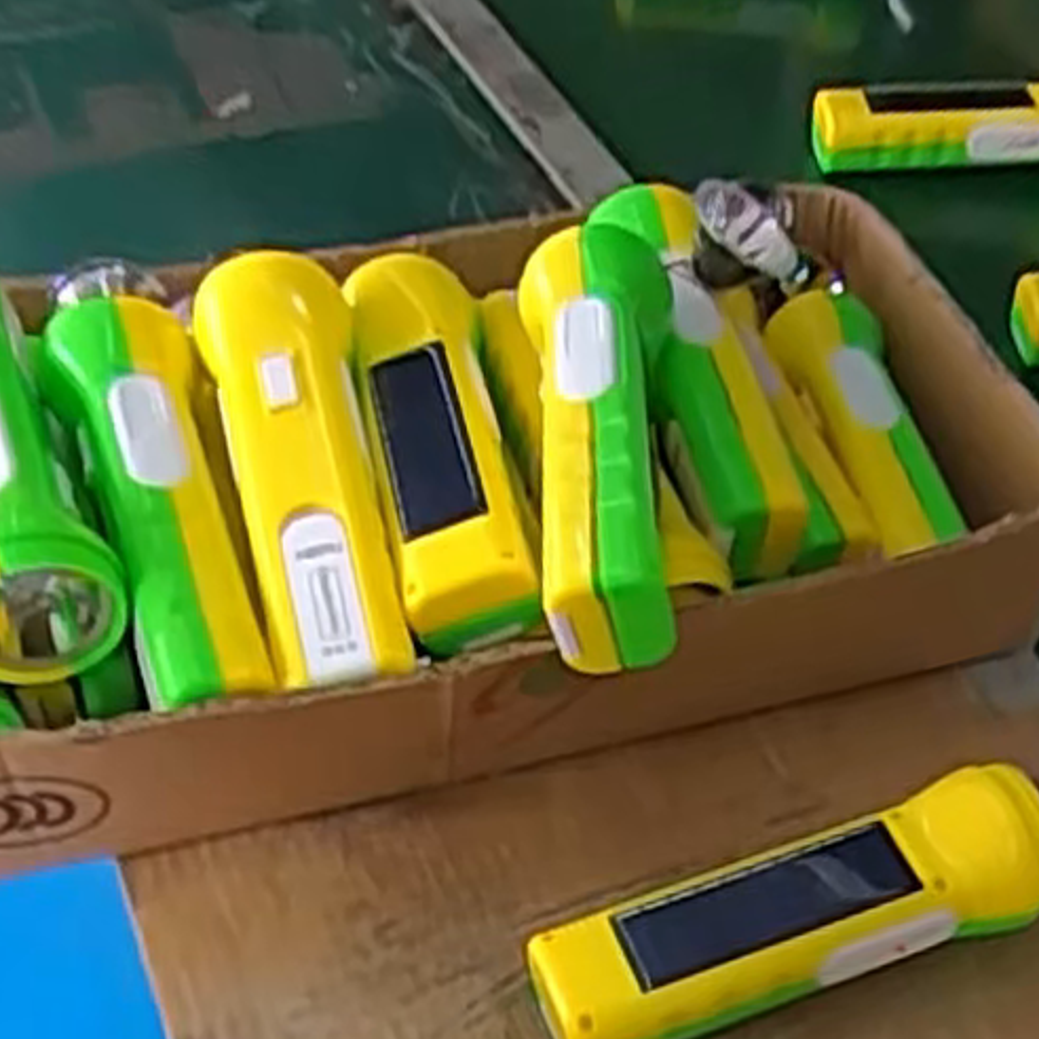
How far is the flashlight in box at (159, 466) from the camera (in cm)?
47.8
